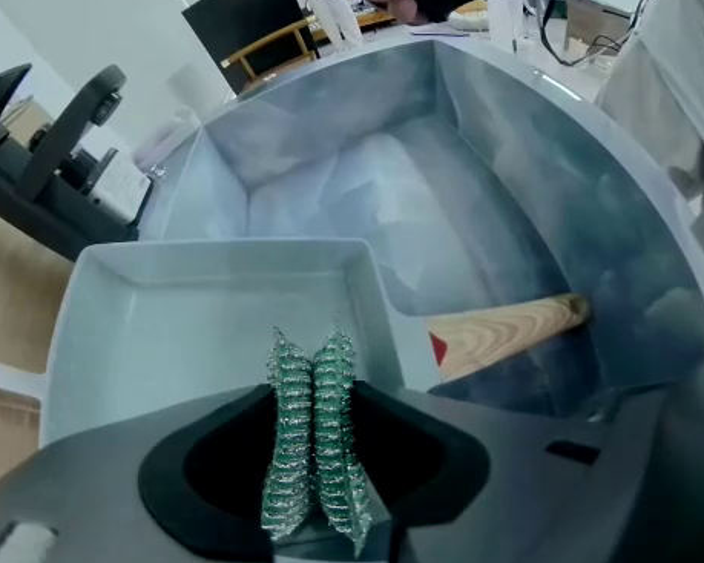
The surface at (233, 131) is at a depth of 26.3 centimetres.
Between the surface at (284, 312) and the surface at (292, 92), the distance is 28.5 centimetres.
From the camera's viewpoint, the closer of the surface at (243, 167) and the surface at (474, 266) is the surface at (474, 266).
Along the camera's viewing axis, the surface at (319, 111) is 27.7 centimetres out.
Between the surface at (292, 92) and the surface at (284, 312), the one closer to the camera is the surface at (284, 312).
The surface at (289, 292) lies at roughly 15.7 centimetres from the camera.
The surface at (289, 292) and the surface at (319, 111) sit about 27.4 centimetres from each other.
